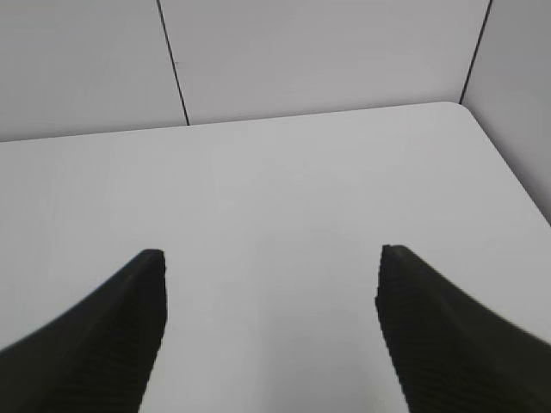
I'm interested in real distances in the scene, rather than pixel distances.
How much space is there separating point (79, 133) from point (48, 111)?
49 millimetres

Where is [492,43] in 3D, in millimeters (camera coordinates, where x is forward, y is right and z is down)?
(524, 265, -182)

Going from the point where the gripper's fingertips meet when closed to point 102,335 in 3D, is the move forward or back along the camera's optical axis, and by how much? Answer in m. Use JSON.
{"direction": "back", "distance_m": 0.041}

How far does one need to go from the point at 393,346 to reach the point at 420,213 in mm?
364

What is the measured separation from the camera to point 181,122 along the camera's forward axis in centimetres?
60.5

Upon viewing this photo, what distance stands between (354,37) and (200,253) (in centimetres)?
32.5

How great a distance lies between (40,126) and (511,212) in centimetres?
60.7

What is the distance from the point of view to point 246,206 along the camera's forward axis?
47.5 cm

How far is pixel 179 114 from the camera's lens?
59.6cm

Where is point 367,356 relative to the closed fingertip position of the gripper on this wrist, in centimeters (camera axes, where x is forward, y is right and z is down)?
(22.6, 7.4, 11.0)

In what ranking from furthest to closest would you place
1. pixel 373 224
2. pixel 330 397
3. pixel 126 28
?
pixel 126 28 → pixel 373 224 → pixel 330 397

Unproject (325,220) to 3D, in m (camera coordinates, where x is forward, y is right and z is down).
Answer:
(0.453, 0.051, 0.032)

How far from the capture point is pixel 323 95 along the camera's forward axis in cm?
58.9

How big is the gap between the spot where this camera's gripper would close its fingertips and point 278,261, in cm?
30.1

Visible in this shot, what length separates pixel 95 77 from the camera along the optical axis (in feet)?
1.795

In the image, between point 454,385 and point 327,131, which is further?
point 327,131

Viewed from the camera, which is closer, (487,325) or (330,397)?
(487,325)

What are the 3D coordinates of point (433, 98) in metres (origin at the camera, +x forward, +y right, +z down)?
(0.605, 0.222, -0.132)

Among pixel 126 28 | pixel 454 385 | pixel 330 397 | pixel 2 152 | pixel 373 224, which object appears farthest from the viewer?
pixel 2 152

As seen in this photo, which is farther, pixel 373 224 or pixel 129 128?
pixel 129 128

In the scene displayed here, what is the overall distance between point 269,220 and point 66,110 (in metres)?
0.335

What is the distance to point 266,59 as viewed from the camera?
54.4cm

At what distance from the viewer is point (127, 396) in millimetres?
93

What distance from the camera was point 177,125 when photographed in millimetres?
607

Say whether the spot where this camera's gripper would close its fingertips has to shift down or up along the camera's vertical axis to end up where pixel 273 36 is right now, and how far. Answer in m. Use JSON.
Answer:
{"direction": "up", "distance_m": 0.216}

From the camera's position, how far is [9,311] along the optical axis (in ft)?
1.294

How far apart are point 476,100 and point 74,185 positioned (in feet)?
1.751
